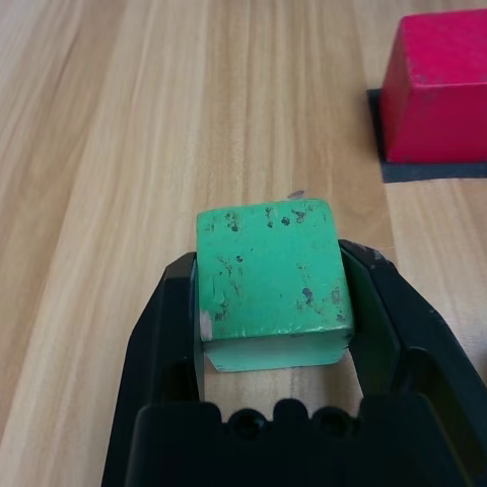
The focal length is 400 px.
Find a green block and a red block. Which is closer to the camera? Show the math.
Green block: at (274, 299), depth ~ 10.6 cm
Red block: at (462, 80), depth ~ 13.5 cm
Comparison: 10.6 < 13.5
Answer: green block
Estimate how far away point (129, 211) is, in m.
0.178
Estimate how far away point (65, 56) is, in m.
0.243
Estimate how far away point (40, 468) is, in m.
0.128
